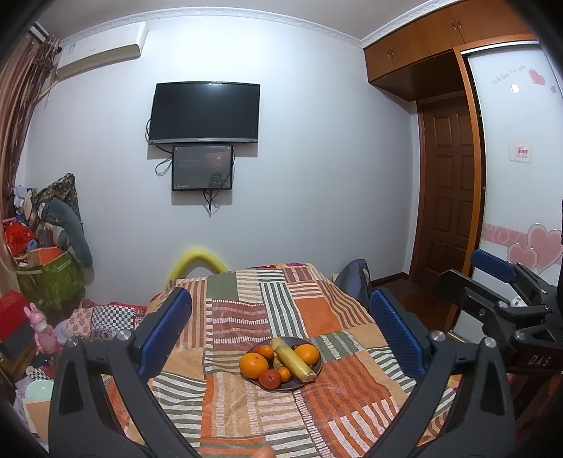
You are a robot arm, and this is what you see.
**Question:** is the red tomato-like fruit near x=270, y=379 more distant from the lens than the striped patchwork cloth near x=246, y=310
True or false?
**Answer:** False.

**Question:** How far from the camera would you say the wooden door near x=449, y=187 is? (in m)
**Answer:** 1.6 metres.

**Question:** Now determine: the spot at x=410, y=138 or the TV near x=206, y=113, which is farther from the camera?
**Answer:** The spot at x=410, y=138.

